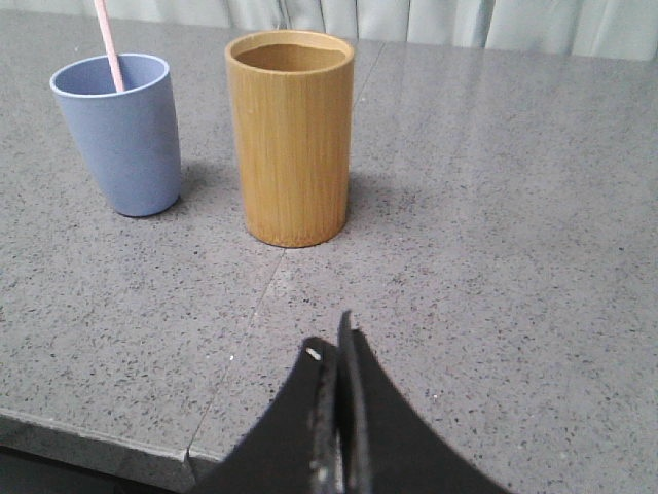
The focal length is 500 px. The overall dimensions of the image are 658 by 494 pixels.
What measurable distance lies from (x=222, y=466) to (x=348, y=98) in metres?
0.288

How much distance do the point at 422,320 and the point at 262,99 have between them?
0.167m

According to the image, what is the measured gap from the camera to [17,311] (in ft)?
1.058

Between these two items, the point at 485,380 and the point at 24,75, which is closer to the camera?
the point at 485,380

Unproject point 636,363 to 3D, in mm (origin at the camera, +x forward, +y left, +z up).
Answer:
(290, -177, -73)

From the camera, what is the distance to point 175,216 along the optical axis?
402 mm

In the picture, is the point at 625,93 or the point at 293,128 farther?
the point at 625,93

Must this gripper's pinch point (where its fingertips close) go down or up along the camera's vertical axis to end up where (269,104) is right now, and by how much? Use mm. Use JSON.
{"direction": "up", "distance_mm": 110}

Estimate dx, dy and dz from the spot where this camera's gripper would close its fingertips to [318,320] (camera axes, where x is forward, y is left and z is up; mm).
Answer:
(199, 8, -21)

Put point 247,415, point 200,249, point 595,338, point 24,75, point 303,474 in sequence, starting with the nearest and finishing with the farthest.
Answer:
point 303,474
point 247,415
point 595,338
point 200,249
point 24,75

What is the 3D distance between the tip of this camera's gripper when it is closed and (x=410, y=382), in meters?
0.177

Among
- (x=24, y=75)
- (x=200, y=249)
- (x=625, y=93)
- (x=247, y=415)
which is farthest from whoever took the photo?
(x=24, y=75)

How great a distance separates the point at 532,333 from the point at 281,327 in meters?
0.152

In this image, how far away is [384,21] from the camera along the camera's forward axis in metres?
0.720

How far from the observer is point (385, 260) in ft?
1.183

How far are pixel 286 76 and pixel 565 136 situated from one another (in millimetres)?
338

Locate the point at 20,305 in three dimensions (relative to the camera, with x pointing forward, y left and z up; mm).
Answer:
(327, 196, -45)

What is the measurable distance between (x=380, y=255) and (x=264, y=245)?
8.6 centimetres

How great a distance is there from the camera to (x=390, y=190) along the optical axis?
1.414 feet

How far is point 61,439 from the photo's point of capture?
0.265 m

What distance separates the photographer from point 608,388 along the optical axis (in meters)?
0.277

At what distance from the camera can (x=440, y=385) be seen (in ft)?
0.914

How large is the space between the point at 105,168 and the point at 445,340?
26.2 centimetres

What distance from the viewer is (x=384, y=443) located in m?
0.072

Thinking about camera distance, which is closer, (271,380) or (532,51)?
(271,380)

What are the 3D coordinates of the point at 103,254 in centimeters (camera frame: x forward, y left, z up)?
(36.6, 16.0, -1.4)

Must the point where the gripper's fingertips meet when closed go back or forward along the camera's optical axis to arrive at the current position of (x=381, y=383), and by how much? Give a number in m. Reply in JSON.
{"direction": "back", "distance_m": 0.027}
